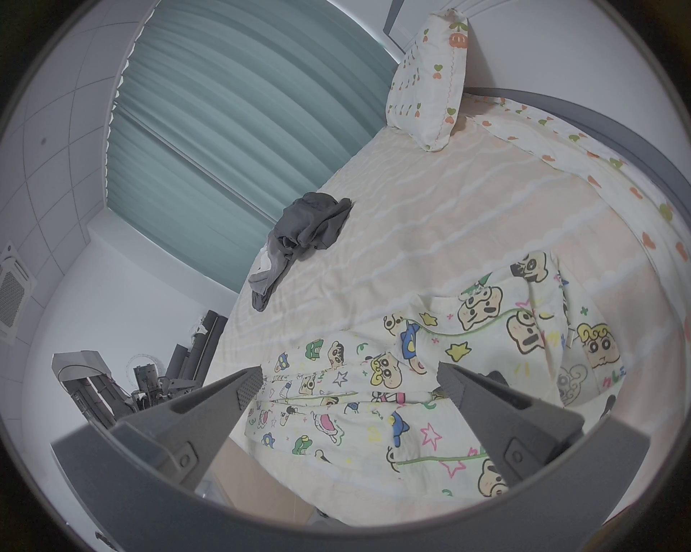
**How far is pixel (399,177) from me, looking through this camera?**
0.45 metres.

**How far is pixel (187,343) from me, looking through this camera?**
2.03 metres.

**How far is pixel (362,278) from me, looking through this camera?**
0.35 metres.

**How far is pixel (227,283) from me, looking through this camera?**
2.54 metres.

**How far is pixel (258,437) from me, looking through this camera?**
0.30 metres.

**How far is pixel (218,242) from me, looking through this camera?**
1.95 metres.

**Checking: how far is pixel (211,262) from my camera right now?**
2.20 metres.

